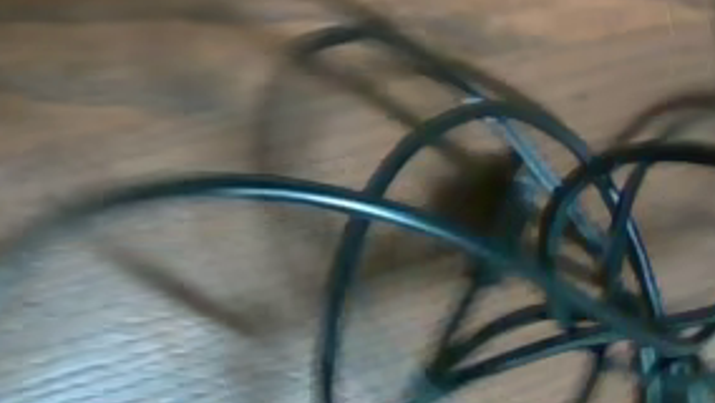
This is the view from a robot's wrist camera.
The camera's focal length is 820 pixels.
Depth estimate for pixel column 633, row 371, please.
a) 26 cm
b) 16 cm
Answer: a)
What is the distance between the camera and pixel column 388, row 187?
a) 41 cm
b) 22 cm
Answer: b)
Find the depth of pixel column 414, row 220.
a) 13 cm
b) 22 cm
Answer: b)
How far into the scene is pixel column 630, row 180, counting from the camera?
a) 39 cm
b) 25 cm
Answer: b)
How far from pixel column 388, row 187 is pixel column 630, row 180?
a) 8 cm
b) 2 cm
c) 4 cm
Answer: a)
